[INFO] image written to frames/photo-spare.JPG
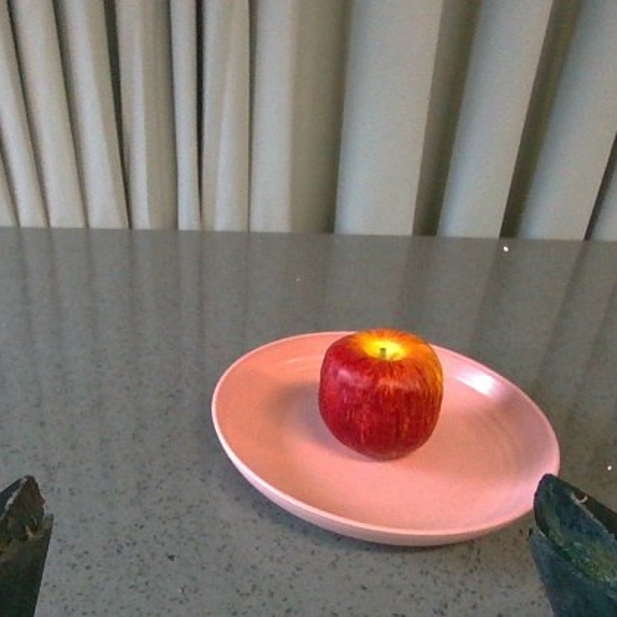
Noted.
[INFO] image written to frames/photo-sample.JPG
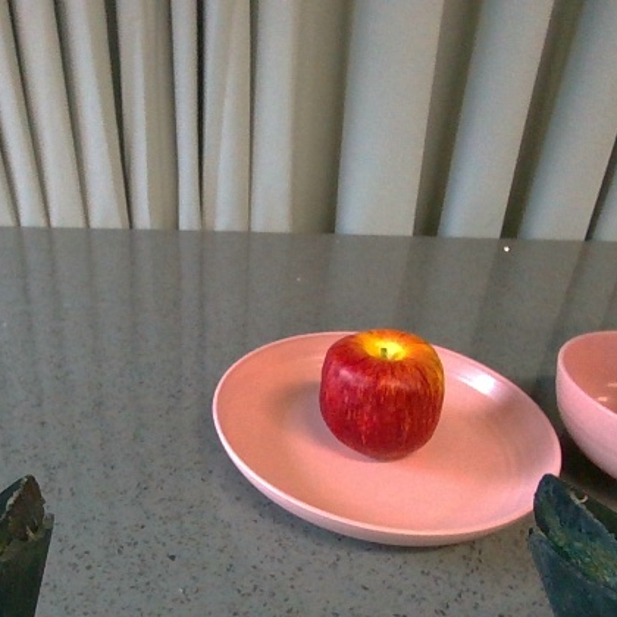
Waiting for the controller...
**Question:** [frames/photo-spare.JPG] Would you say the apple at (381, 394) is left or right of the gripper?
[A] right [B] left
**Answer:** [A] right

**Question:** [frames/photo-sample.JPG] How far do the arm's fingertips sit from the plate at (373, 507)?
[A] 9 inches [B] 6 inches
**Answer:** [A] 9 inches

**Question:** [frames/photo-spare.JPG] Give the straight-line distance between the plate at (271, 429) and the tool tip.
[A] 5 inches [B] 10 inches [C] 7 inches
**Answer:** [B] 10 inches

